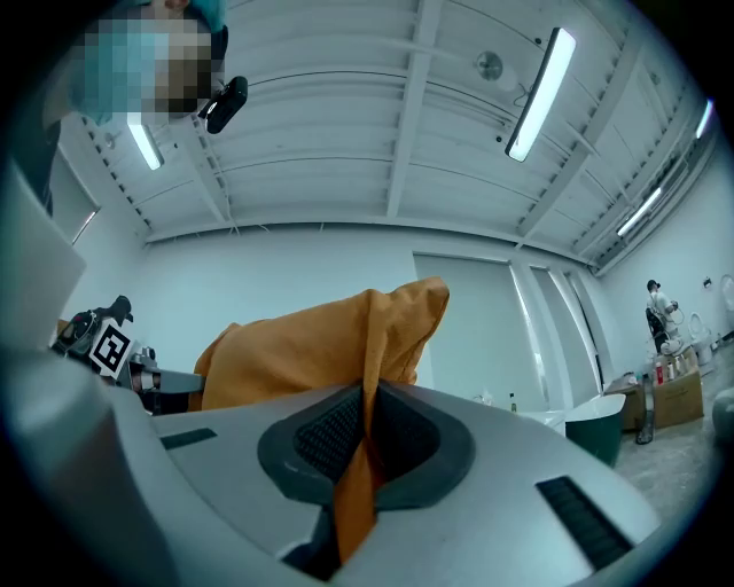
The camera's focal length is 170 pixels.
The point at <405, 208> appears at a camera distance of 1.8 m.
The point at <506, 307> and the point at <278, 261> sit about 2.6 m from each other.
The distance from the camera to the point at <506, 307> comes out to 1.7 m.
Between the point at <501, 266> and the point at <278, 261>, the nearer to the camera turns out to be the point at <278, 261>.
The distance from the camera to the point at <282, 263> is 1.6 m.
